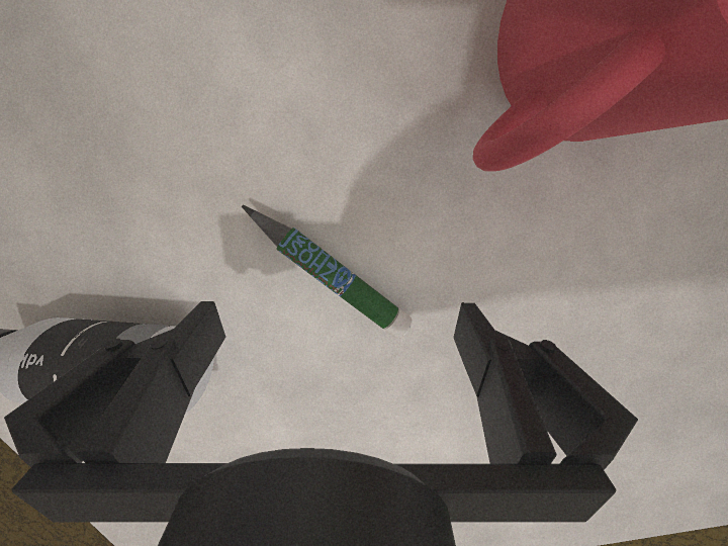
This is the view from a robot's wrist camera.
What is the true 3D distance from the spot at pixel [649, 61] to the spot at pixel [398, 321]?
127 mm.
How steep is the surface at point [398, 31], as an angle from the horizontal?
0 deg.
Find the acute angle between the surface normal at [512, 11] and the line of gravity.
90 deg.
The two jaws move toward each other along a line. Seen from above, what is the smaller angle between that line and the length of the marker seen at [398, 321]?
38 deg.
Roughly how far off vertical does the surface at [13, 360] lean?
54 deg.
